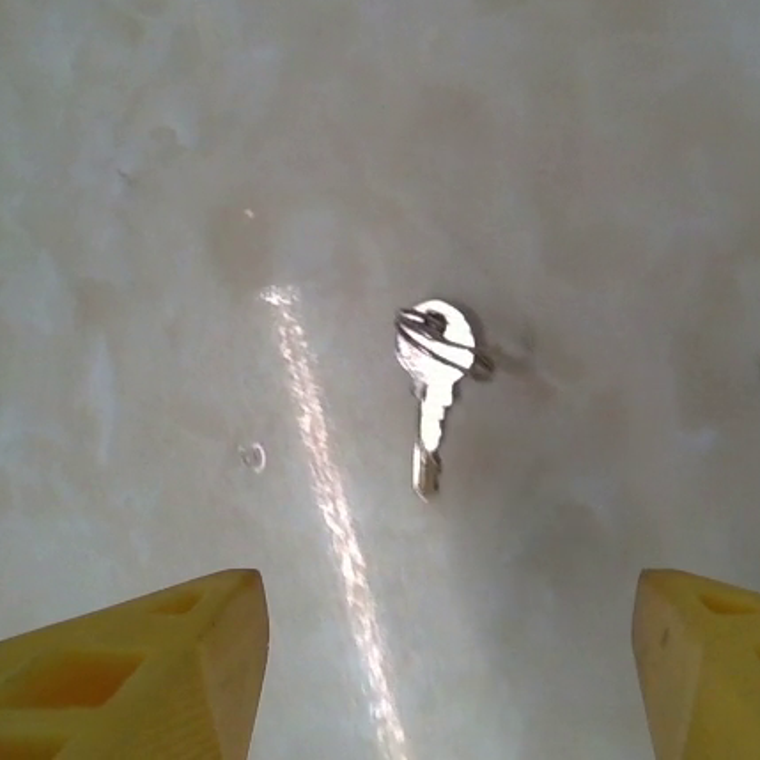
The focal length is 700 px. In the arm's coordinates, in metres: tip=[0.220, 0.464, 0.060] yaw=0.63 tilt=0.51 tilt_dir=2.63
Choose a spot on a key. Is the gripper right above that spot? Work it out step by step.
Key: at (433, 378)
Spot straight below the gripper: (502, 522)
Error right in the image ≈ -0.014 m
Error up in the image ≈ 0.029 m
Image right, in the arm's axes = (cos(yaw), sin(yaw)) = (cos(0.63), sin(0.63)) = (0.808, 0.589)
Image up, in the arm's axes = (-sin(yaw), cos(yaw)) = (-0.589, 0.808)
Move = error right × image right + error up × image up = -0.014 × (0.808, 0.589) + 0.029 × (-0.589, 0.808) = (-0.028, 0.015) m
Goal = tip + move = (0.220, 0.464) + (-0.028, 0.015) = (0.192, 0.479) m
Distance to move = √((-0.028)² + 0.015²) = 0.032 m
Lined up (within 0.02 m)? 0.032 ≥ 0.02, so no
